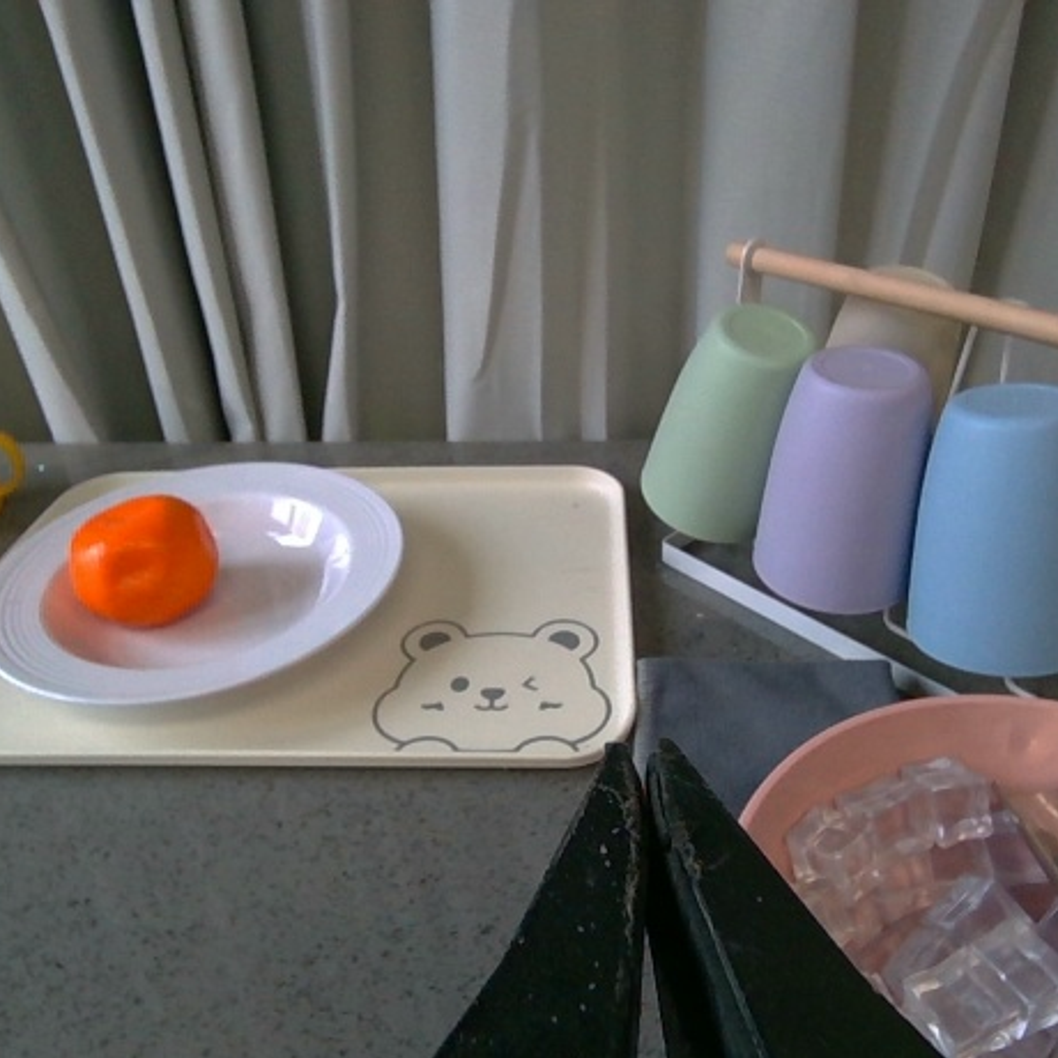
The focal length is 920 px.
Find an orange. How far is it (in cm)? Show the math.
Position in the image: (141, 557)
Opposite edges: (80, 595), (209, 530)
Span in the image = sqrt((209 - 80)^2 + (595 - 530)^2) = 144 px
Actual span: about 7.2 cm
Distance = focal length * actual span / span in the image = 920 * 7.2 / 144 = 46.0 cm
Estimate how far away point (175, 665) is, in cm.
47.2
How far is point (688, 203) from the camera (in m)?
0.61
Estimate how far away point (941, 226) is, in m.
0.57
